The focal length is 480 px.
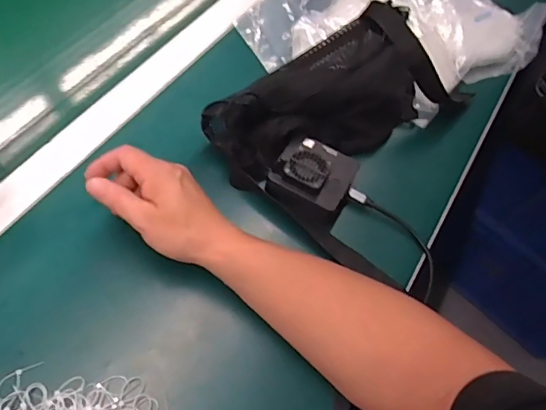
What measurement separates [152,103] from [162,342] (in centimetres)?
27.1

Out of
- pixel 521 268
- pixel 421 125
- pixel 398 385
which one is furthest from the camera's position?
pixel 521 268

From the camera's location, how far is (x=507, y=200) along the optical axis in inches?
37.04

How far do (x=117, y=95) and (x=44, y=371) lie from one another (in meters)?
0.301

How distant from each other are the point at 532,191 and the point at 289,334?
0.662 meters

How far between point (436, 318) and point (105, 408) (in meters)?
0.274

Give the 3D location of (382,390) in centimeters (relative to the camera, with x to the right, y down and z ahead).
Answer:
(8.7, 14.7, 38.1)

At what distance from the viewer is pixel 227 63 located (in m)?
0.584

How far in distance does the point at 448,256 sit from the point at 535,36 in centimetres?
70.3

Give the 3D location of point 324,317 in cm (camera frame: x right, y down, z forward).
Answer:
(4.1, 9.0, 38.5)

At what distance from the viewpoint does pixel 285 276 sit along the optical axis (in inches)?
15.23

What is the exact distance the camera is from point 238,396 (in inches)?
15.80

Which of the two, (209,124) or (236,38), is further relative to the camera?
(236,38)

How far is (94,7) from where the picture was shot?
0.722 m

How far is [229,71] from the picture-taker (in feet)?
1.898

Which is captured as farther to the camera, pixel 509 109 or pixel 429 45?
pixel 509 109

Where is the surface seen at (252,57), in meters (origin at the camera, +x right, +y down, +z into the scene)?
(-0.026, -0.182, 0.591)

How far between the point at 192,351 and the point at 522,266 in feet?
2.951

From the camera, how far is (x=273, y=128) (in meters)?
0.485

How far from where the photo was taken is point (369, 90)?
524 mm

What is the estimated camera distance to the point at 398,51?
525mm

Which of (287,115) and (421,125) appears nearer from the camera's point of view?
(287,115)

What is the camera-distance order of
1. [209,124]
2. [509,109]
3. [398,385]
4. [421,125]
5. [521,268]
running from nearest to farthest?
[398,385]
[209,124]
[421,125]
[509,109]
[521,268]
